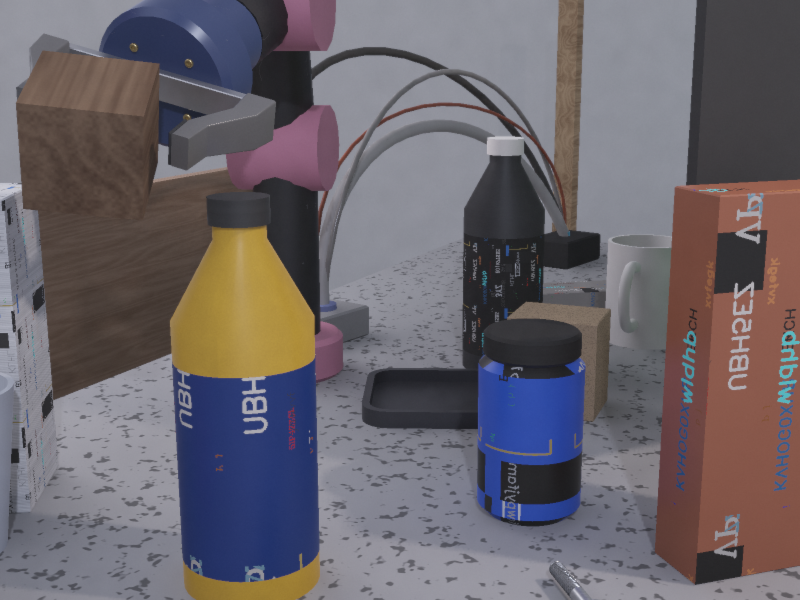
Q1. How far is the block at 89,135 from me, looking through this camera?
[A] 97.7 cm
[B] 182.2 cm
[C] 52.4 cm
A1. [C] 52.4 cm

Q2. How far does the camera sit from the tray at 421,398?
[A] 83.4 cm
[B] 171.5 cm
[C] 119.6 cm
A2. [A] 83.4 cm

Q3. What's farther from the viewpoint: point 487,463 or the bottle at 245,415?
[A] point 487,463
[B] the bottle at 245,415
A3. [A] point 487,463

